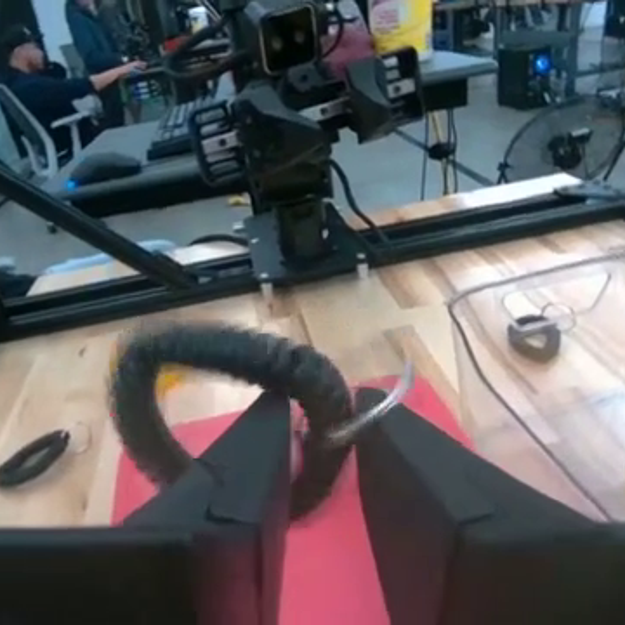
How far to the side of the end effector does the black coil at (x=282, y=365) lie?
0.008 m to the left

